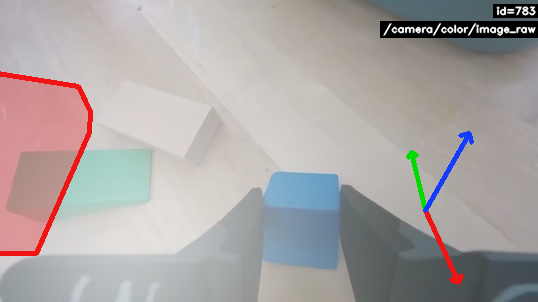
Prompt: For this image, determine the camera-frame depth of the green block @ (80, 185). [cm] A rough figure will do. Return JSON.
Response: {"estimate_cm": 13}

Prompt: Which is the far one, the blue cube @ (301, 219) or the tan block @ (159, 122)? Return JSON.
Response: {"estimate": "tan block"}

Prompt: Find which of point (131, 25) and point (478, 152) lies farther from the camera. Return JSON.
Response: {"estimate": "point (131, 25)"}

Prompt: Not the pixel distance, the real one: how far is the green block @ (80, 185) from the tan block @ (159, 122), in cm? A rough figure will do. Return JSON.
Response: {"estimate_cm": 5}

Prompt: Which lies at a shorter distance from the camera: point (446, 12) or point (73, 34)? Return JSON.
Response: {"estimate": "point (446, 12)"}

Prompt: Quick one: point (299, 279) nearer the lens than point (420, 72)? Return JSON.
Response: {"estimate": true}

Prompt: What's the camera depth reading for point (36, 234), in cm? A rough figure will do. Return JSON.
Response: {"estimate_cm": 14}

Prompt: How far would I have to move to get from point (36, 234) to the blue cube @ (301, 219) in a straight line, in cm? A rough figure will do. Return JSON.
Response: {"estimate_cm": 14}

